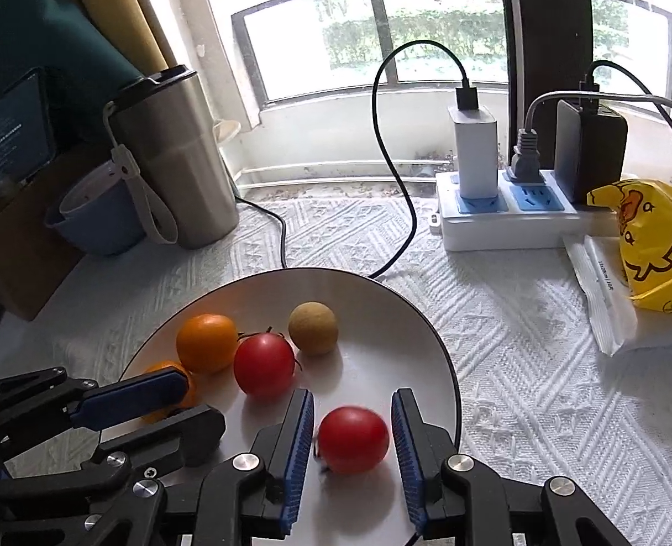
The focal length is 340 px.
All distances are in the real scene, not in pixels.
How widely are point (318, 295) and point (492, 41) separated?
1717 millimetres

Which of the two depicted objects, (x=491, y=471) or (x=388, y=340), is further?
(x=388, y=340)

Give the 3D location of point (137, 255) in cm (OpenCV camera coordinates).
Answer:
(-21.5, -2.4, 32.4)

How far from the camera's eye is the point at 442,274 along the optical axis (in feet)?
0.673

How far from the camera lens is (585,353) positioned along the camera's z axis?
0.450 ft

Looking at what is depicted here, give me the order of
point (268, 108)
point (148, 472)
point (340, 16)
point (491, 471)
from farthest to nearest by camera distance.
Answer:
point (268, 108), point (340, 16), point (148, 472), point (491, 471)

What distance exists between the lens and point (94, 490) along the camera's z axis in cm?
6.7

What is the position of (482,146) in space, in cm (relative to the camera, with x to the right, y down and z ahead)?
(9.0, -8.2, 19.0)

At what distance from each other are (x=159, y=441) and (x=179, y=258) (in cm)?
22.5

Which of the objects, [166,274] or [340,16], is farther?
[340,16]

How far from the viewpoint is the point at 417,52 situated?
4.582 feet

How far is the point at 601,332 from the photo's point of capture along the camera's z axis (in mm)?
130

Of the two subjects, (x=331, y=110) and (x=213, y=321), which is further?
(x=331, y=110)

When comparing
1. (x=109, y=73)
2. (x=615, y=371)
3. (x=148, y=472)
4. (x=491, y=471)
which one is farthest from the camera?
(x=109, y=73)

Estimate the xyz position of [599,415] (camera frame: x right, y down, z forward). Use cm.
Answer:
(12.2, 6.3, 11.1)

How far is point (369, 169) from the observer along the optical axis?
1.715 meters

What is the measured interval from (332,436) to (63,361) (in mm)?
274

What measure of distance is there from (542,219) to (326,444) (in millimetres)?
184

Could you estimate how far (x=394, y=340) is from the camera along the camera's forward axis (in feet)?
0.512

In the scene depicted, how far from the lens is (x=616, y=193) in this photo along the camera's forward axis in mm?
141

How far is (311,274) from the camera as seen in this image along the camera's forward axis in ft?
0.630

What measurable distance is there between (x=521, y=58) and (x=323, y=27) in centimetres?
163.6

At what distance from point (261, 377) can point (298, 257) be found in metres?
0.123
